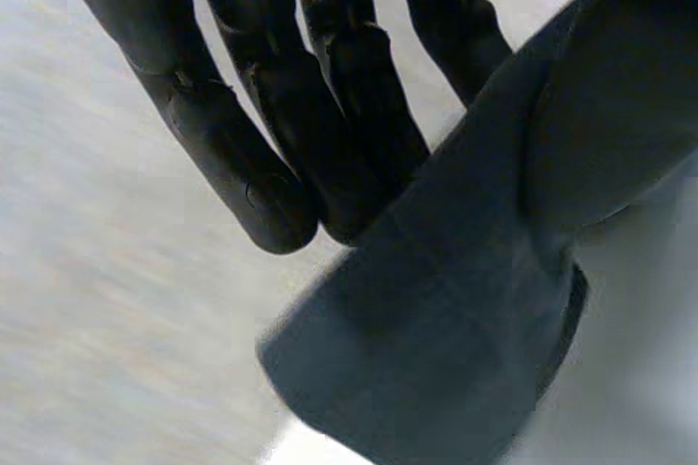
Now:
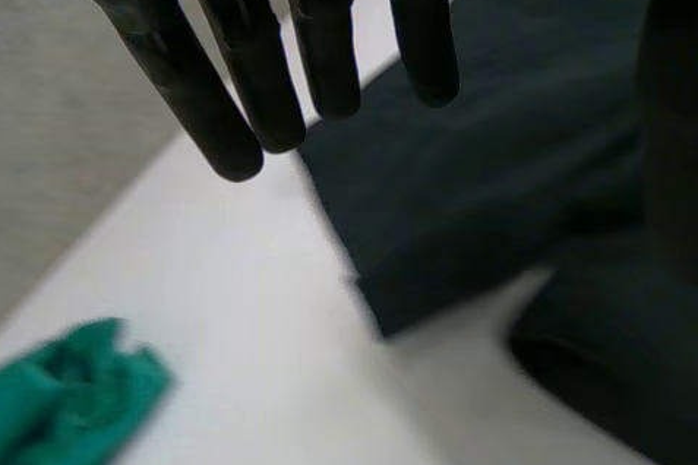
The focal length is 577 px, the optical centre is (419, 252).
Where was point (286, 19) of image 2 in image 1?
hidden
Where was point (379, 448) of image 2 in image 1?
out of view
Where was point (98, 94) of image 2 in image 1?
[284, 308]
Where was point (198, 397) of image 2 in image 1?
out of view
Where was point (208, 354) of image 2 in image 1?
out of view
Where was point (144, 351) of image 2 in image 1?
out of view
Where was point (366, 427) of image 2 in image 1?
out of view
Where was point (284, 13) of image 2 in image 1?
hidden
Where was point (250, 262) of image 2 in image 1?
out of view
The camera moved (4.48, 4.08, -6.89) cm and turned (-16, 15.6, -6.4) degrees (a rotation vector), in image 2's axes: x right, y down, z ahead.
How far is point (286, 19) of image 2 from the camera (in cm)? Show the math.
Same point in image 1: hidden, so can't triangulate
Depth by eye ≈ 69.3 cm
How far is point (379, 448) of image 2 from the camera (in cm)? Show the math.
Same point in image 1: out of view, so can't triangulate
Depth by eye ≈ 27.2 cm
